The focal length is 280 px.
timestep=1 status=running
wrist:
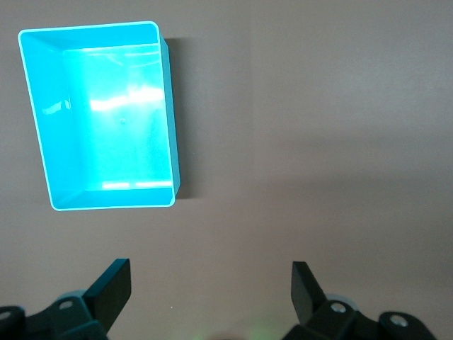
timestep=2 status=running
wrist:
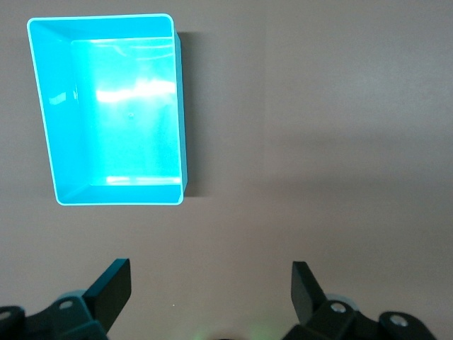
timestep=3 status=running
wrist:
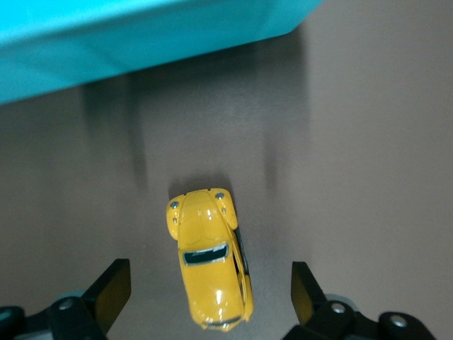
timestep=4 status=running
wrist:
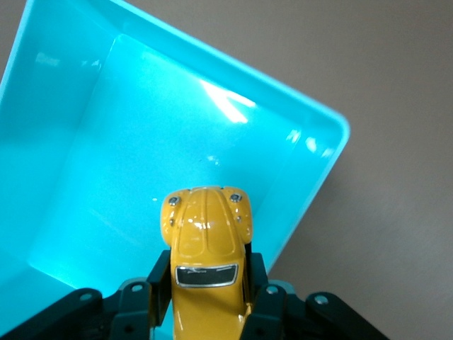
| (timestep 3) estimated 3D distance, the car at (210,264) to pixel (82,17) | 14cm |
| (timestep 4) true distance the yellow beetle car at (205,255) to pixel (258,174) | 18cm |
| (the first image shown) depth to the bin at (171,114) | 54cm |
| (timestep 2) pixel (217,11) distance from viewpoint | 52cm |
